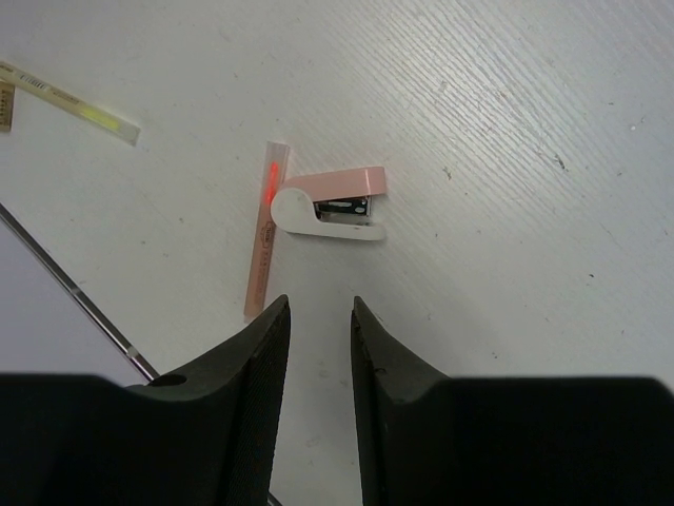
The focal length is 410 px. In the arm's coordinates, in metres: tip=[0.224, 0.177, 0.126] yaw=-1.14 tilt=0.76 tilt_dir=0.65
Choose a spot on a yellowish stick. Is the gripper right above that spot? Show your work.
Yellowish stick: at (75, 101)
Where the gripper would land: (364, 260)
Offset right in the picture ~ -0.200 m
Offset up in the picture ~ 0.102 m
Picture right, in the arm's axes = (cos(yaw), sin(yaw)) = (cos(-1.14), sin(-1.14)) = (0.418, -0.909)
Picture up, in the arm's axes = (-sin(yaw), cos(yaw)) = (0.909, 0.418)
Move = offset right * picture right + offset up * picture up = -0.200 * (0.418, -0.909) + 0.102 * (0.909, 0.418) = (0.009, 0.224) m
Goal = tip + move = (0.224, 0.177) + (0.009, 0.224) = (0.233, 0.401) m
Distance to move = sqrt(0.009**2 + 0.224**2) = 0.224 m
Lined up (within 0.02 m)? 0.224 >= 0.02, so no
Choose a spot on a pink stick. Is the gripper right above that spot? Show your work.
Pink stick: at (263, 237)
Where the gripper would land: (364, 260)
Offset right in the picture ~ -0.064 m
Offset up in the picture ~ 0.013 m
Picture right, in the arm's axes = (cos(yaw), sin(yaw)) = (cos(-1.14), sin(-1.14)) = (0.418, -0.909)
Picture up, in the arm's axes = (-sin(yaw), cos(yaw)) = (0.909, 0.418)
Move = offset right * picture right + offset up * picture up = -0.064 * (0.418, -0.909) + 0.013 * (0.909, 0.418) = (-0.015, 0.064) m
Goal = tip + move = (0.224, 0.177) + (-0.015, 0.064) = (0.209, 0.241) m
Distance to move = sqrt((-0.015)**2 + 0.064**2) = 0.066 m
Lined up (within 0.02 m)? 0.066 >= 0.02, so no
